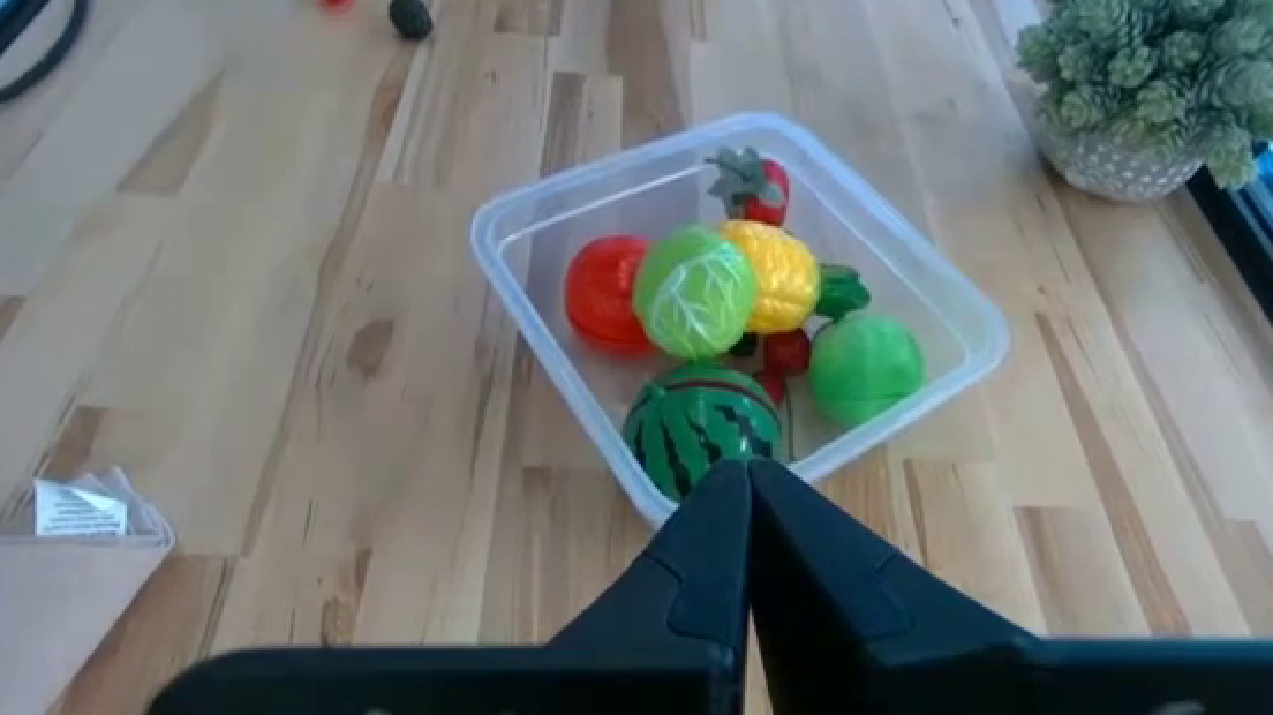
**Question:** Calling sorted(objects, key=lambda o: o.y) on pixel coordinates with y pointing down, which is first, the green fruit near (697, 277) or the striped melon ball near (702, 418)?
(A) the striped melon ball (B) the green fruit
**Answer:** (B)

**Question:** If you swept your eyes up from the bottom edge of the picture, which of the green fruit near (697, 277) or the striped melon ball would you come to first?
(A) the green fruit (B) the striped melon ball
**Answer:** (B)

